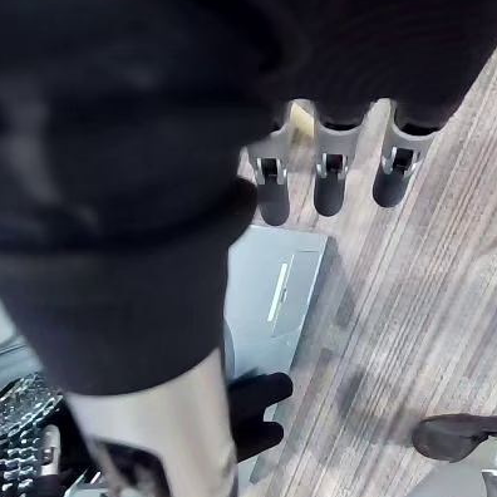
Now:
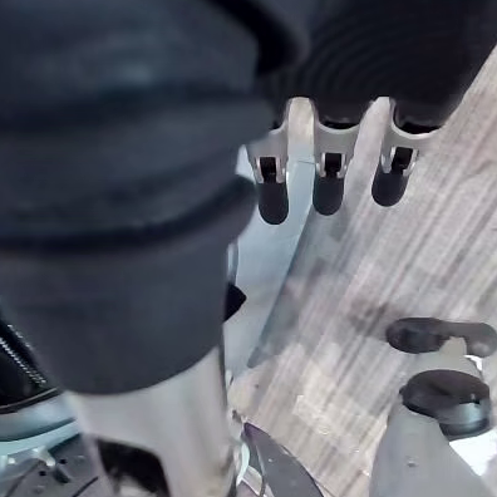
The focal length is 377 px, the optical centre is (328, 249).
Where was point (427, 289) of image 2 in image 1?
[452, 379]
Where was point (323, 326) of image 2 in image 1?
[335, 429]
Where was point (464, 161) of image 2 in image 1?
[475, 237]
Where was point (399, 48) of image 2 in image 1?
on the gripper
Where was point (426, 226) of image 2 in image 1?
[442, 307]
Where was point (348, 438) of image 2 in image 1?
out of view
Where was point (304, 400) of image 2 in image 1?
out of view
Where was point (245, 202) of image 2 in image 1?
on the gripper
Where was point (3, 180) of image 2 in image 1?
on the gripper
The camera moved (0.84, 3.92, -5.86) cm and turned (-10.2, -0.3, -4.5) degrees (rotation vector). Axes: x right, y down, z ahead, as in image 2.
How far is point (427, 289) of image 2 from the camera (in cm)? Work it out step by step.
Same point in image 1: (452, 379)
Lens distortion: small
Without the rotation = (452, 379) rotated by (10.2, 0.3, 4.5) degrees = (441, 317)
Shift in y = 317 - 289 = 28 px
Pixels from centre = 317 - 249 = 68 px
Depth = (focal length * move down - pixels from centre * move ahead) / shift = (377 * 3.92 - 68 * (-5.86)) / 28 = (1477.84 - (-398.48)) / 28 = 1876.32 / 28 = 67.0 cm
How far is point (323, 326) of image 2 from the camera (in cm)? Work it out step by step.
Same point in image 1: (335, 429)
Lens distortion: small
Without the rotation = (335, 429) rotated by (10.2, 0.3, 4.5) degrees = (326, 352)
Shift in y = 352 - 326 = 26 px
Pixels from centre = 352 - 249 = 103 px
Depth = (focal length * move down - pixels from centre * move ahead) / shift = (377 * 3.92 - 103 * (-5.86)) / 26 = (1477.84 - (-603.58)) / 26 = 2081.42 / 26 = 80.1 cm
